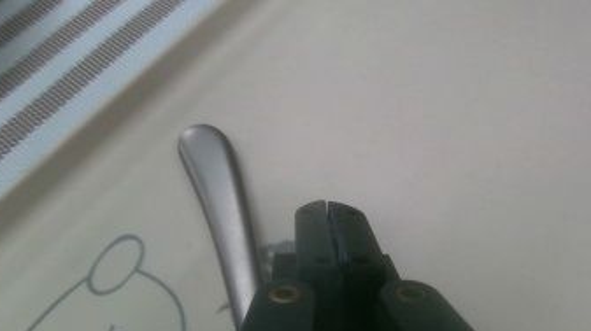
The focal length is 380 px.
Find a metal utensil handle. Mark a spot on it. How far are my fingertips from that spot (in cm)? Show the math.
Where the fingertips would meet: pixel (321, 235), depth ~ 11.4 cm
Metal utensil handle: pixel (206, 149), depth ~ 13.9 cm
Forward = object depth - fingertip depth = 13.9 - 11.4 = 2.5 cm
Right of the fingertips ~ -4.0 cm
Down from the fingertips ~ -3.0 cm
Total distance = sqrt(forward**2 + right**2 + down**2) = sqrt(2.5**2 + (-4.0)**2 + (-3.0)**2) = 5.6 cm
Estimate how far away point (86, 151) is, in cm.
13.5
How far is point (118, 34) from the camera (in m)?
0.16
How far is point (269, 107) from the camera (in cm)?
14.6
